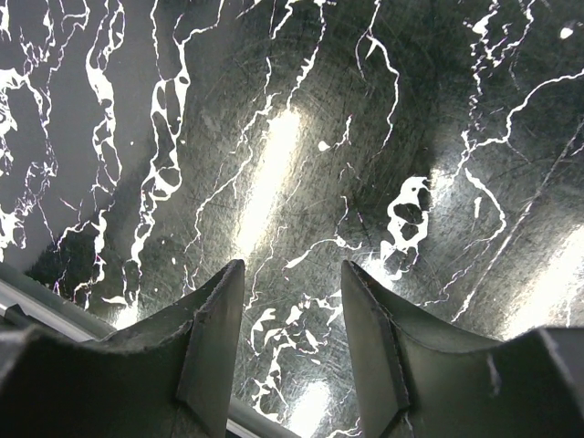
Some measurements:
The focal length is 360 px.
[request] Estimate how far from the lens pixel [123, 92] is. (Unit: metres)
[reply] 0.234 m
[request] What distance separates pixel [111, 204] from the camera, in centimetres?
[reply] 25.7 cm
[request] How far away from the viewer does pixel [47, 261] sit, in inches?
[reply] 11.3 in
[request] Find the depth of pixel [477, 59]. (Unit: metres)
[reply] 0.176 m
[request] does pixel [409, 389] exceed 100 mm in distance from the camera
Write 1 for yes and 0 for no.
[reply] 0
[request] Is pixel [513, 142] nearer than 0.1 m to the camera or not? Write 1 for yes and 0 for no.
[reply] 0
